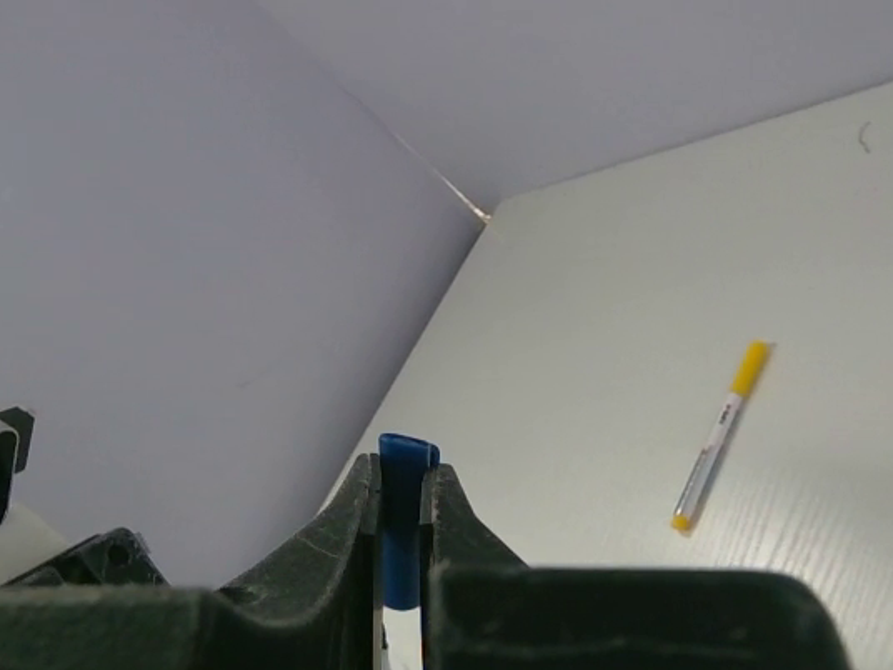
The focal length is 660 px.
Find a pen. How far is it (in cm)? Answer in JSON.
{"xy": [757, 350], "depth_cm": 44.3}
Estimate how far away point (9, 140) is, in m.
0.646
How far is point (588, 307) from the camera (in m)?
0.619
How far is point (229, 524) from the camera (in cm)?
78.4
